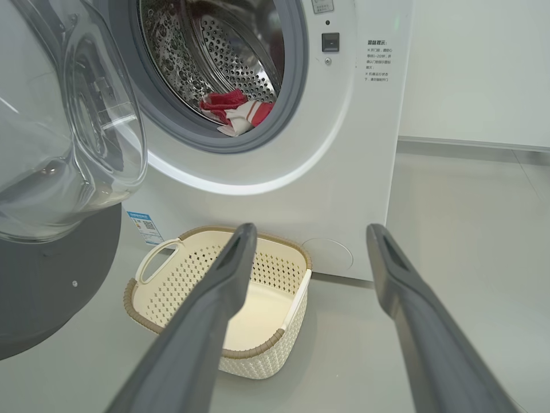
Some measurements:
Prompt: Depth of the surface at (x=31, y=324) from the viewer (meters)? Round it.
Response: 0.24

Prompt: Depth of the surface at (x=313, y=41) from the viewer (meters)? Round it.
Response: 0.33

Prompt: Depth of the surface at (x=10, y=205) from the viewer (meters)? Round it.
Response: 0.22

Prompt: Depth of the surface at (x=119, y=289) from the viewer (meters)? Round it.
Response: 0.65

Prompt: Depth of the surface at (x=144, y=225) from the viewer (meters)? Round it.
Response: 0.67

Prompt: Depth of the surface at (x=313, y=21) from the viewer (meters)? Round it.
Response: 0.32

